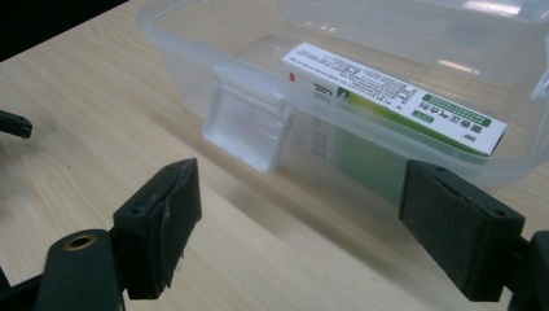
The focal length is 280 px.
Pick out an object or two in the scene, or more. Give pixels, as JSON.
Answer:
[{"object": "clear latch", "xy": [242, 127]}]

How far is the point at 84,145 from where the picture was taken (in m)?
0.308

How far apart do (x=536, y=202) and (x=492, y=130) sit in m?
0.128

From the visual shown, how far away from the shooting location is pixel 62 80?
15.41 inches

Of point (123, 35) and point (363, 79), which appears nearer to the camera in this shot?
point (363, 79)

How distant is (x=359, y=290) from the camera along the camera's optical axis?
0.193m

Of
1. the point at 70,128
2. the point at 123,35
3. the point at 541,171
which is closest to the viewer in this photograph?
the point at 541,171

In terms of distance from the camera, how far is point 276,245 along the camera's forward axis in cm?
21.8

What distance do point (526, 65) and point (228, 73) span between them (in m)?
0.314

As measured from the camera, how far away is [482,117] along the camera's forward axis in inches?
5.91

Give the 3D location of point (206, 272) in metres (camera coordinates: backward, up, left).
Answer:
(-0.211, -0.088, 0.051)

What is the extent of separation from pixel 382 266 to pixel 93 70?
0.438m

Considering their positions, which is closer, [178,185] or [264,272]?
[178,185]

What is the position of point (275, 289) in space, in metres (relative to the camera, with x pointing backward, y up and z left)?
(-0.199, -0.095, -0.001)

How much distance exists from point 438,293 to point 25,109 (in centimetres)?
48.7

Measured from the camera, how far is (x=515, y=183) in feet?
0.751

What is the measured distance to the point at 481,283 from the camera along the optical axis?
6.8 cm

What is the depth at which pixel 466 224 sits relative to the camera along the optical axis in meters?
0.070
